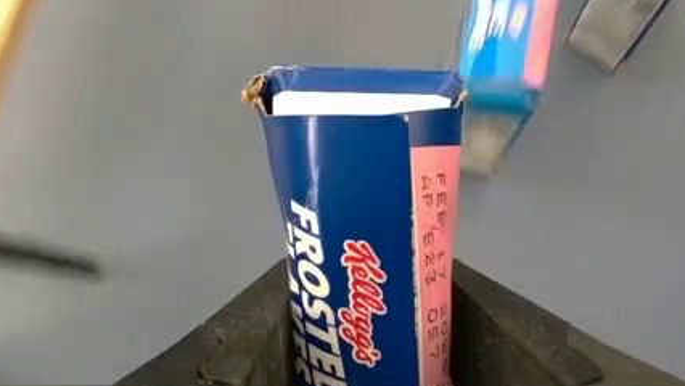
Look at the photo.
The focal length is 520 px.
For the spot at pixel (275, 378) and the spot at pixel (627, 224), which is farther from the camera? The spot at pixel (627, 224)
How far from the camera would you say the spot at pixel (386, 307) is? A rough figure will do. 80 millimetres
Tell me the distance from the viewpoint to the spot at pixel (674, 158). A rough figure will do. 345 millimetres
